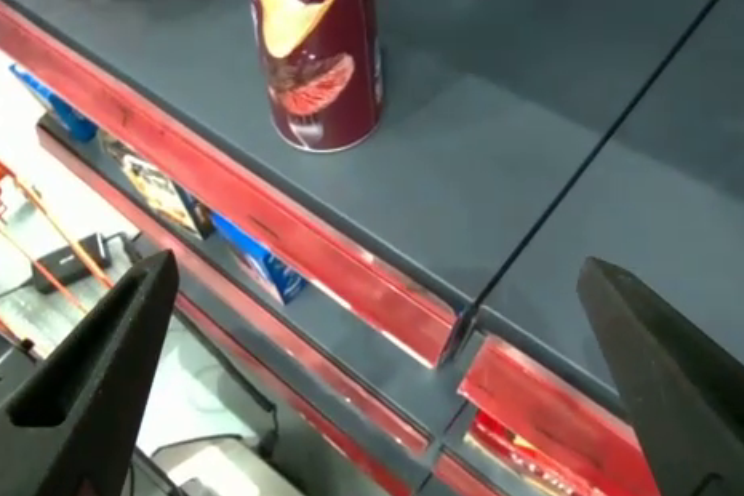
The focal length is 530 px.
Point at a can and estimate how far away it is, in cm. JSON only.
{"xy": [317, 39], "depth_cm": 23.1}
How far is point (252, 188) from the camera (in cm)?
30.7
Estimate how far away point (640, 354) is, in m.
0.097
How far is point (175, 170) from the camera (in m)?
0.356
